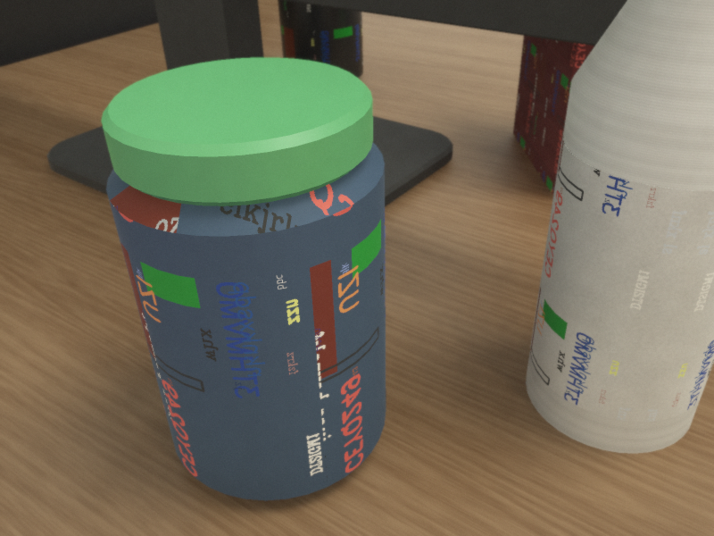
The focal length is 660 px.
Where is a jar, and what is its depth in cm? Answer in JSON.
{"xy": [257, 265], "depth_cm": 15.3}
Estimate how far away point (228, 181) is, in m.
0.14
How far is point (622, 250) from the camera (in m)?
0.18
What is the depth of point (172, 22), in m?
0.36
